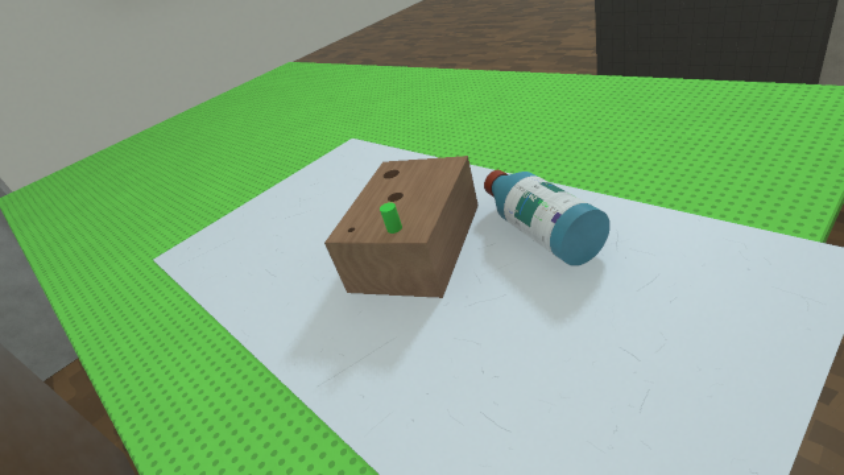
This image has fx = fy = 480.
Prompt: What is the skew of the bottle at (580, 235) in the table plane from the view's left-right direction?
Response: about 63°

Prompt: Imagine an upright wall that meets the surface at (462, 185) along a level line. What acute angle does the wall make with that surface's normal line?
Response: about 89°

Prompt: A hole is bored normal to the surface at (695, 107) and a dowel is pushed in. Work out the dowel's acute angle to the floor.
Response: about 90°

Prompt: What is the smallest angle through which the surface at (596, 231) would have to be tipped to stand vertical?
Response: about 0°

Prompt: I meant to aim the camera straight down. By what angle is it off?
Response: about 55°

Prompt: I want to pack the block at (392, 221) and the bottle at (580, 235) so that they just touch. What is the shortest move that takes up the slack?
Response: about 1.3 cm

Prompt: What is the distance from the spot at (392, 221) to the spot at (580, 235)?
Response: about 16.9 cm

